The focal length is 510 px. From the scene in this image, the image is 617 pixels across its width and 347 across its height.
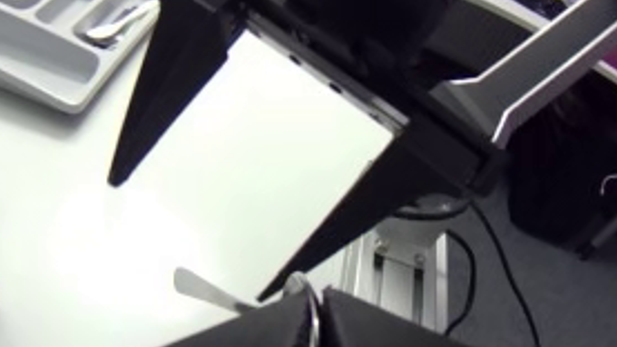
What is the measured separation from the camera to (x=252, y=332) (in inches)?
2.95

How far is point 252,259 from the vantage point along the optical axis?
43.8 cm

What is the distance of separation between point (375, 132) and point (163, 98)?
465 mm

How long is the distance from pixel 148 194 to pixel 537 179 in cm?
162.0

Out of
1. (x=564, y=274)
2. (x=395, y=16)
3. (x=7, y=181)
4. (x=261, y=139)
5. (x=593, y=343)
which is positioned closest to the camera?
(x=395, y=16)

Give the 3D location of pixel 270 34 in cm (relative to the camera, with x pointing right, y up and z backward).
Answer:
(-1.5, 5.7, -20.0)

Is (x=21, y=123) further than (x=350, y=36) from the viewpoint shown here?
Yes

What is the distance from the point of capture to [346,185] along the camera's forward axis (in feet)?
1.786

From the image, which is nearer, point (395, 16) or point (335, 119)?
point (395, 16)

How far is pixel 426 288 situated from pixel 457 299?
3.820ft

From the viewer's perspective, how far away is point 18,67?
48.3 cm

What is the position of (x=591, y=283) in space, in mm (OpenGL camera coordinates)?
(1113, -435, -1736)

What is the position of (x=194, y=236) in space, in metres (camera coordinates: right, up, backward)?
(-0.099, -0.055, -0.431)

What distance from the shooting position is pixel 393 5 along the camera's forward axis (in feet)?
0.517

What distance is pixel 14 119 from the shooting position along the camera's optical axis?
438 mm

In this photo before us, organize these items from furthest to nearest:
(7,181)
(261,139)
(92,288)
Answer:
1. (261,139)
2. (7,181)
3. (92,288)

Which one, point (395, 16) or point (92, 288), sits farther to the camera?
point (92, 288)

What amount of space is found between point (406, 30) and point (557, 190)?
1724mm

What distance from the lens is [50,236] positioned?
37.7 cm

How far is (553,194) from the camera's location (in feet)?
5.485

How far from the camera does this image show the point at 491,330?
4.720ft

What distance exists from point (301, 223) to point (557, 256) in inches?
64.46

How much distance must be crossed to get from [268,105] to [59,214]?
0.281m
